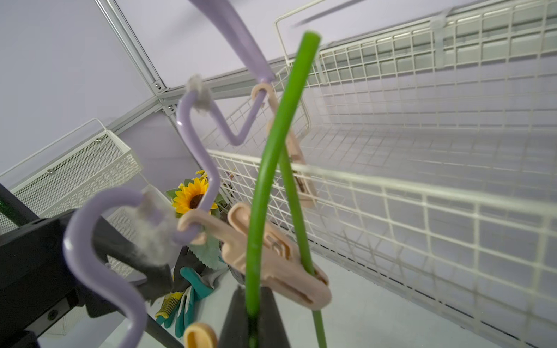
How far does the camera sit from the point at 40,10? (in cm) 42.7
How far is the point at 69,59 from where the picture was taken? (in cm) 47.3
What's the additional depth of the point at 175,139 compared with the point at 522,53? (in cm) 51.4
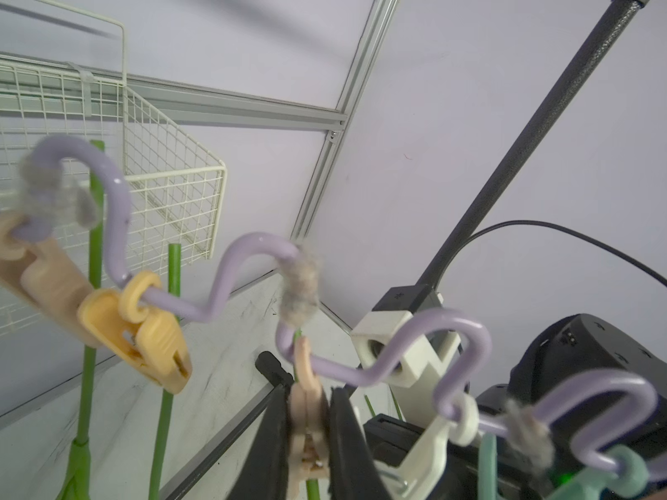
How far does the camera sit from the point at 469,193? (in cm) 53.6
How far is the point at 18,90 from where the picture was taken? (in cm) 18.2
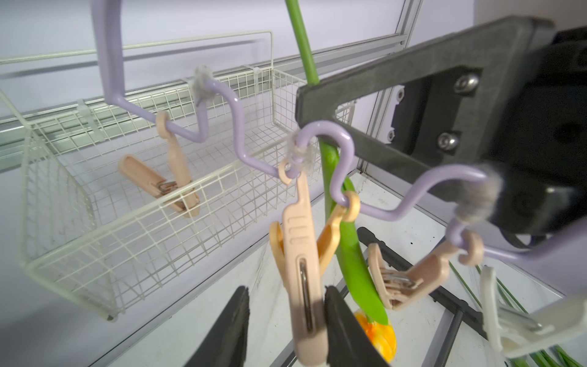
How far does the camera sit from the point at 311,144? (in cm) 9.1
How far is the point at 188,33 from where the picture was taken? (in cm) 23.5
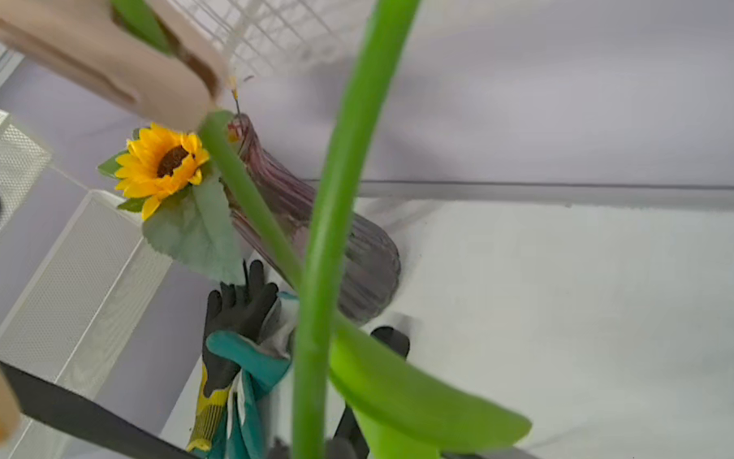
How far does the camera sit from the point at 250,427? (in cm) 56.2
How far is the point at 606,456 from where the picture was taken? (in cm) 37.3
